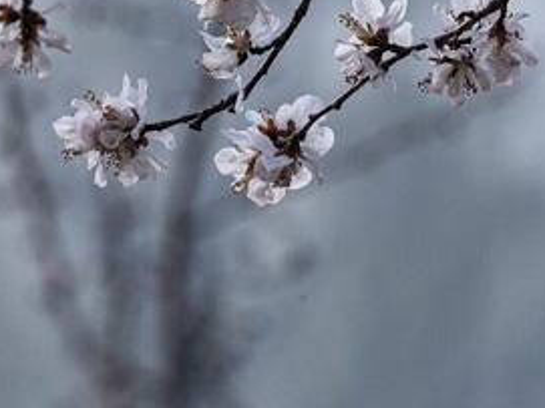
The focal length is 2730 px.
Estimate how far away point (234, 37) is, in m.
0.860
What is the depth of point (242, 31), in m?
0.856
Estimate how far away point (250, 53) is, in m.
0.862
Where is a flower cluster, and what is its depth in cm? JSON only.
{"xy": [226, 3], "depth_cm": 83.9}
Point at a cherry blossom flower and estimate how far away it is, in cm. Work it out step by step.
Location: (276, 151)
Opposite edges: (234, 183), (322, 107)
Size in the image = √((322 - 234)² + (183 - 107)²) = 116 px
Actual size ≈ 3.8 cm
Depth = focal length × actual size / size in the image = 2730 × 3.8 / 116 = 89.4 cm
